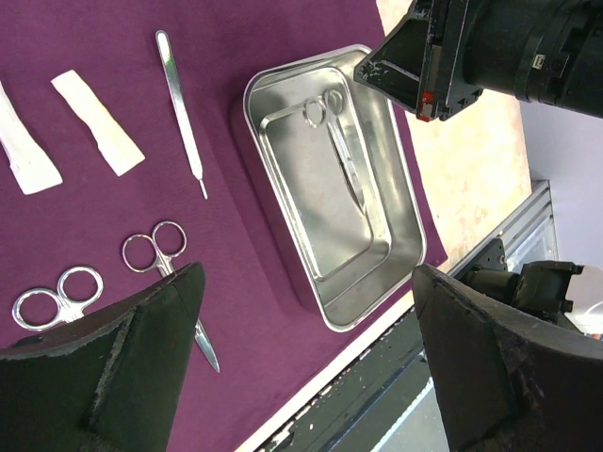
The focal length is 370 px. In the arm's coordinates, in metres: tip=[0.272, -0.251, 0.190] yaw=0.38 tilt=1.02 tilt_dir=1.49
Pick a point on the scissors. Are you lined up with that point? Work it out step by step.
Scissors: at (162, 263)
Going straight down, the gripper lands at: (183, 250)
Gap right in the picture ≈ -0.016 m
Gap up in the picture ≈ -0.009 m
Picture right, in the arm's axes = (cos(yaw), sin(yaw)) = (cos(0.38), sin(0.38)) = (0.929, 0.371)
Picture up, in the arm's axes = (-sin(yaw), cos(yaw)) = (-0.371, 0.929)
Move = gap right × picture right + gap up × picture up = -0.016 × (0.929, 0.371) + (-0.009) × (-0.371, 0.929) = (-0.012, -0.014) m
Target = tip + move = (0.272, -0.251) + (-0.012, -0.014) = (0.260, -0.265) m
Distance to move = √((-0.012)² + (-0.014)²) = 0.018 m
Lined up (within 0.02 m)? 0.018 < 0.02, so yes
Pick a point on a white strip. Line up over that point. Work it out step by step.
White strip: at (122, 154)
Going straight down, the gripper lands at: (183, 250)
Gap right in the picture ≈ -0.045 m
Gap up in the picture ≈ 0.071 m
Picture right, in the arm's axes = (cos(yaw), sin(yaw)) = (cos(0.38), sin(0.38)) = (0.929, 0.371)
Picture up, in the arm's axes = (-sin(yaw), cos(yaw)) = (-0.371, 0.929)
Move = gap right × picture right + gap up × picture up = -0.045 × (0.929, 0.371) + 0.071 × (-0.371, 0.929) = (-0.068, 0.049) m
Target = tip + move = (0.272, -0.251) + (-0.068, 0.049) = (0.204, -0.202) m
Distance to move = √((-0.068)² + 0.049²) = 0.084 m
Lined up before moving (within 0.02 m)? 0.084 ≥ 0.02, so no
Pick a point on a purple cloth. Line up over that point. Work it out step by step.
Purple cloth: at (273, 346)
Going straight down, the gripper lands at: (183, 250)
Gap right in the picture ≈ 0.088 m
Gap up in the picture ≈ -0.096 m
Picture right, in the arm's axes = (cos(yaw), sin(yaw)) = (cos(0.38), sin(0.38)) = (0.929, 0.371)
Picture up, in the arm's axes = (-sin(yaw), cos(yaw)) = (-0.371, 0.929)
Move = gap right × picture right + gap up × picture up = 0.088 × (0.929, 0.371) + (-0.096) × (-0.371, 0.929) = (0.117, -0.057) m
Target = tip + move = (0.272, -0.251) + (0.117, -0.057) = (0.389, -0.308) m
Distance to move = √(0.117² + (-0.057)²) = 0.130 m
Lined up before moving (within 0.02 m)? 0.130 ≥ 0.02, so no
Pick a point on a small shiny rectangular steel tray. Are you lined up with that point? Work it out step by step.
Small shiny rectangular steel tray: at (323, 129)
Going straight down, the gripper lands at: (183, 250)
Gap right in the picture ≈ 0.140 m
Gap up in the picture ≈ 0.115 m
Picture right, in the arm's axes = (cos(yaw), sin(yaw)) = (cos(0.38), sin(0.38)) = (0.929, 0.371)
Picture up, in the arm's axes = (-sin(yaw), cos(yaw)) = (-0.371, 0.929)
Move = gap right × picture right + gap up × picture up = 0.140 × (0.929, 0.371) + 0.115 × (-0.371, 0.929) = (0.087, 0.159) m
Target = tip + move = (0.272, -0.251) + (0.087, 0.159) = (0.359, -0.092) m
Distance to move = √(0.087² + 0.159²) = 0.181 m
Lined up (within 0.02 m)? 0.181 ≥ 0.02, so no
